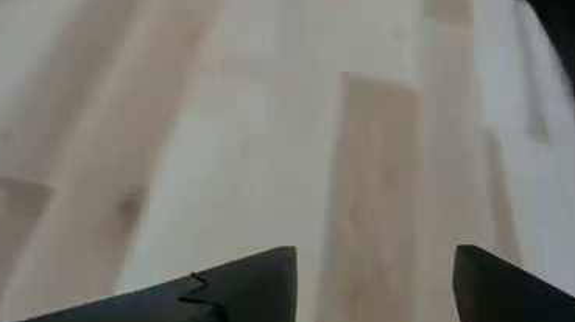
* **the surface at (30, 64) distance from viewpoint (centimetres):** 29.8
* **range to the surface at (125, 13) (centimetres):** 33.3
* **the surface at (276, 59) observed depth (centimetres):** 32.3
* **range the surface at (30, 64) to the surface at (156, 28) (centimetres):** 7.5
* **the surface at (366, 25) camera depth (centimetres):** 35.4
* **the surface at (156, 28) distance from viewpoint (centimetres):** 32.8
